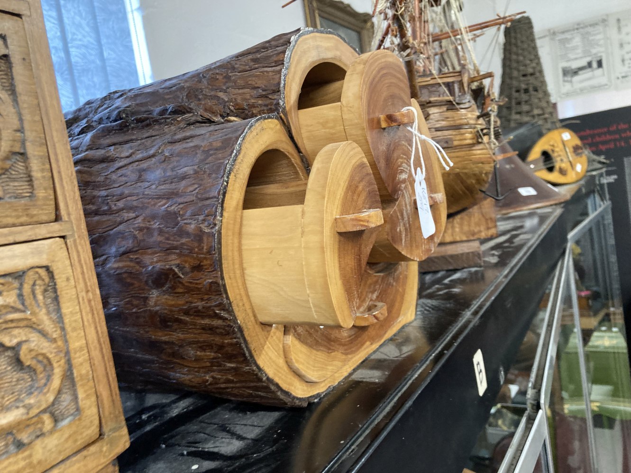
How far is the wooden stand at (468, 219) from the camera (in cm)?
113.0
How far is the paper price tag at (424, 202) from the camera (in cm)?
63.9
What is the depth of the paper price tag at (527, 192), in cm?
183.8
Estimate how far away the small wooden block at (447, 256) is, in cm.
109.4
